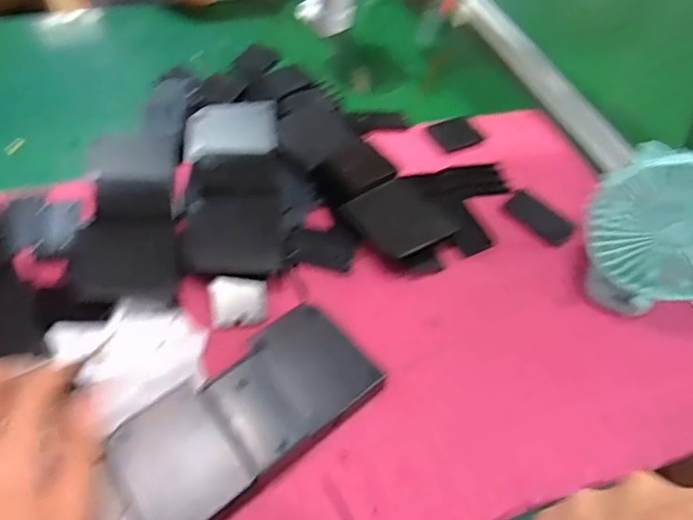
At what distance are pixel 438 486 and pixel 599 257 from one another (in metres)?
0.20

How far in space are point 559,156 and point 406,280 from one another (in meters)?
0.22

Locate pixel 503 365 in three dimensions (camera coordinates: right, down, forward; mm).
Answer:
(106, 70, 413)

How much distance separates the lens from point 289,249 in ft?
1.43

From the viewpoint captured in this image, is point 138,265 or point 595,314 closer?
point 138,265

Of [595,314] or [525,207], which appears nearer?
[595,314]

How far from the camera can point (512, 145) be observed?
0.54 meters

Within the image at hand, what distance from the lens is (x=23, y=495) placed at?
9.51 inches

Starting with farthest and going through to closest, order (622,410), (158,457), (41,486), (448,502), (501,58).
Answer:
1. (501,58)
2. (622,410)
3. (448,502)
4. (158,457)
5. (41,486)

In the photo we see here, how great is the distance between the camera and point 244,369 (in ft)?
1.16

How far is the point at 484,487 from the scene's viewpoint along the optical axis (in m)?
0.36

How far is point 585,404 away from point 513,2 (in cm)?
163.7

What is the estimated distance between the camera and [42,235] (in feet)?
1.29

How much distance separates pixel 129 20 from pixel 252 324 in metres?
0.41

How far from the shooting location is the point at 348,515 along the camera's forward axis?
0.34m

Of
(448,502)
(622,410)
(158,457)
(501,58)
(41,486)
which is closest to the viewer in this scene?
(41,486)

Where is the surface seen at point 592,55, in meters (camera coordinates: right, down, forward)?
(0.701, -0.594, 1.618)

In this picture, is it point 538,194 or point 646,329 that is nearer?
point 646,329

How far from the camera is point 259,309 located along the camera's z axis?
1.308 ft

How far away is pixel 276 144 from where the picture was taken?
0.45m

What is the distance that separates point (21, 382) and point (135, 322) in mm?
105

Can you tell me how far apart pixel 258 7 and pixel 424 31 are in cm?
21.4

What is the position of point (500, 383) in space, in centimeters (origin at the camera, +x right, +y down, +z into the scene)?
(10.1, 8.0, 40.5)
